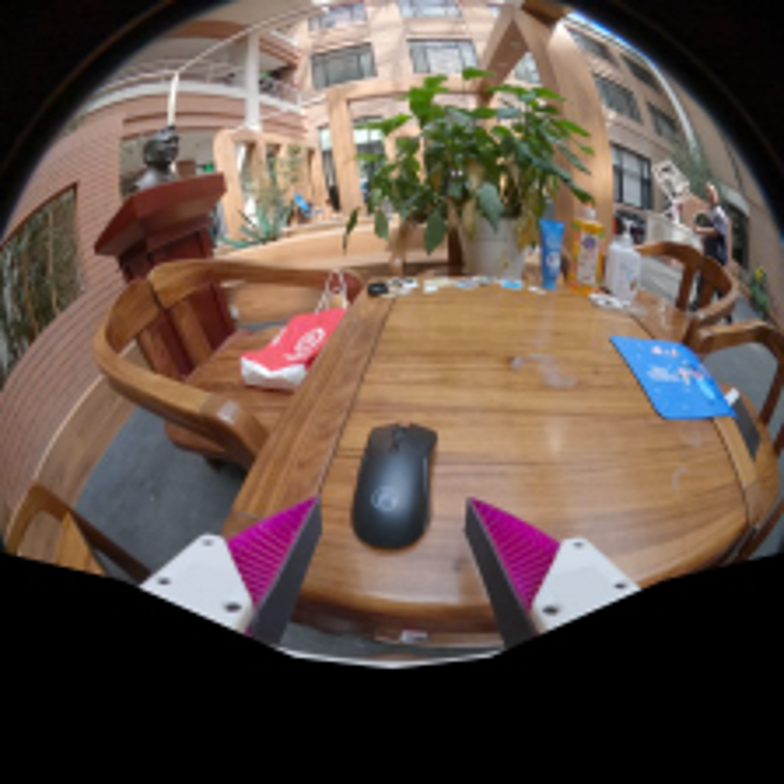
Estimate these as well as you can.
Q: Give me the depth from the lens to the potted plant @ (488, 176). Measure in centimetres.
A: 79.9 cm
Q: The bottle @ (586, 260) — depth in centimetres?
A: 52.6 cm
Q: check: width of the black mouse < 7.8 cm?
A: yes
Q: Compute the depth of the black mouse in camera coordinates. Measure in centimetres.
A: 20.9 cm
